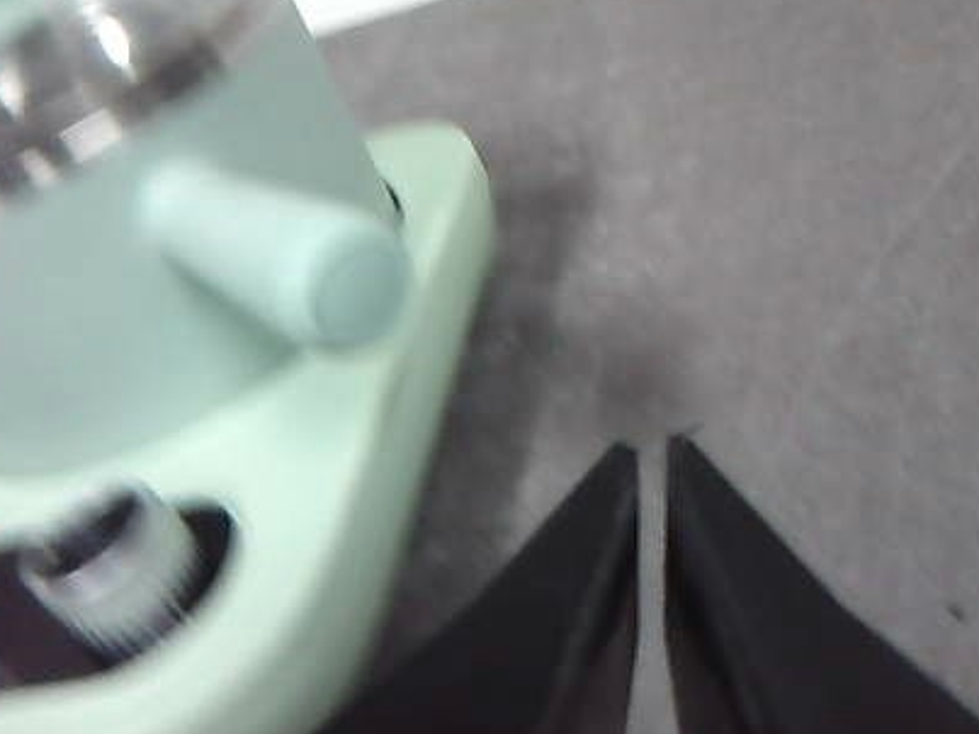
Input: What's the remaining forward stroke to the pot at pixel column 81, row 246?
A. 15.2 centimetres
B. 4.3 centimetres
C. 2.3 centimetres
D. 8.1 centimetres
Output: A
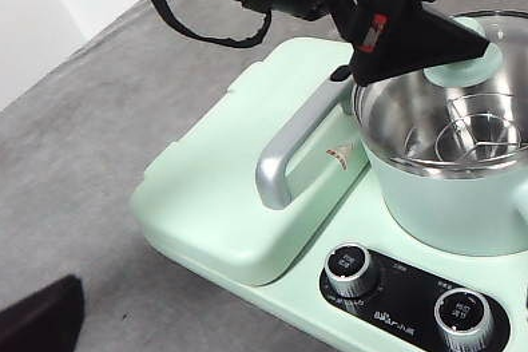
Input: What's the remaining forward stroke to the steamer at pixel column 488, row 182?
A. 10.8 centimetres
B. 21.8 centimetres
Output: B
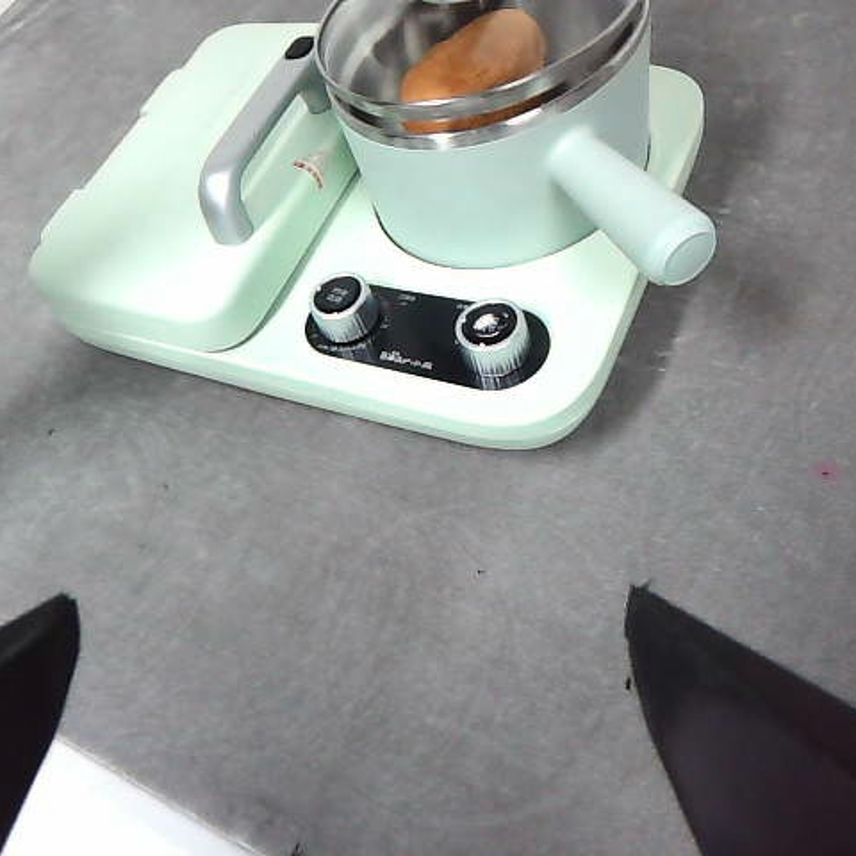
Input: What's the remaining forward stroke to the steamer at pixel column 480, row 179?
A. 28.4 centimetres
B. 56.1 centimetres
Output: A
